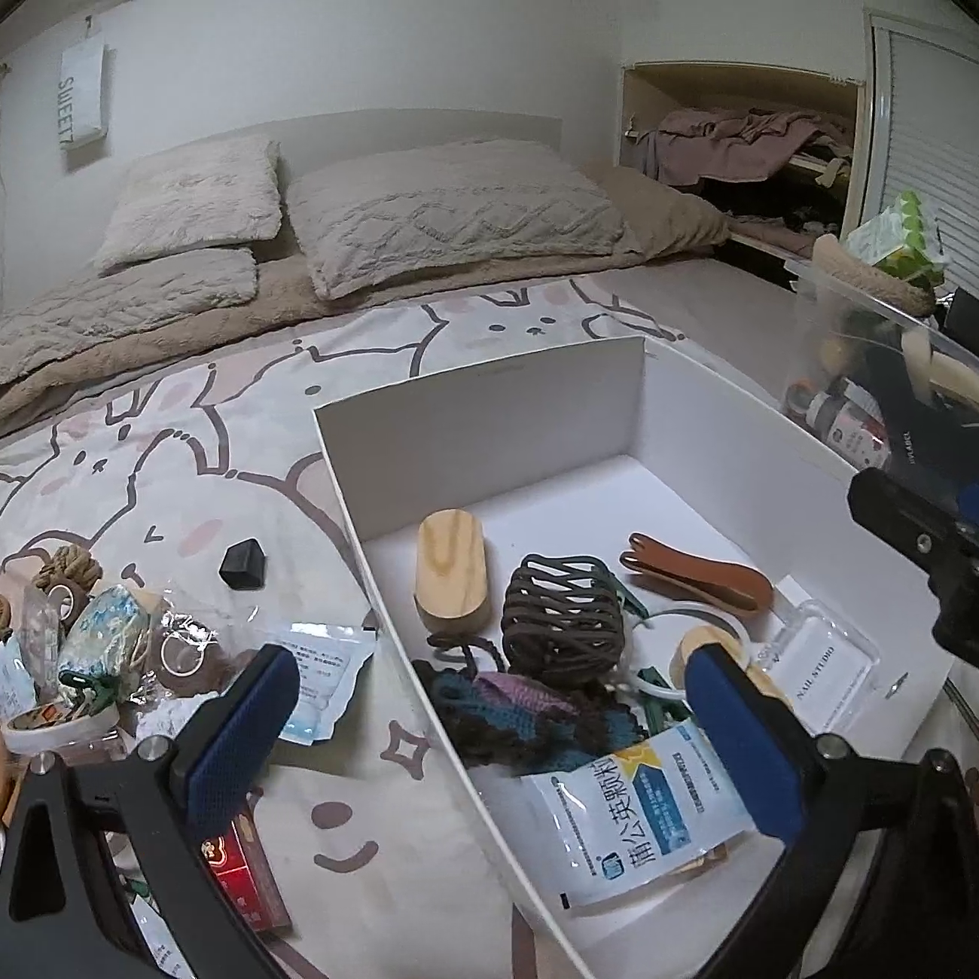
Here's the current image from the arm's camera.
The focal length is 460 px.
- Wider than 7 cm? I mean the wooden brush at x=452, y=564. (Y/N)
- N.
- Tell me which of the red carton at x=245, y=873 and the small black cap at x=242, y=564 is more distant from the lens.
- The small black cap.
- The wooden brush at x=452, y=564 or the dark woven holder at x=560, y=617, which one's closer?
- The dark woven holder.
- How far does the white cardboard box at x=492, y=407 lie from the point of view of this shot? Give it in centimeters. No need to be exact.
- About 31 cm.
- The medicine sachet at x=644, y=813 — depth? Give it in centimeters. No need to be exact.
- About 16 cm.
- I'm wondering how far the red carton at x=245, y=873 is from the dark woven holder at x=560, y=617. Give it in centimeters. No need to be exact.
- About 20 cm.
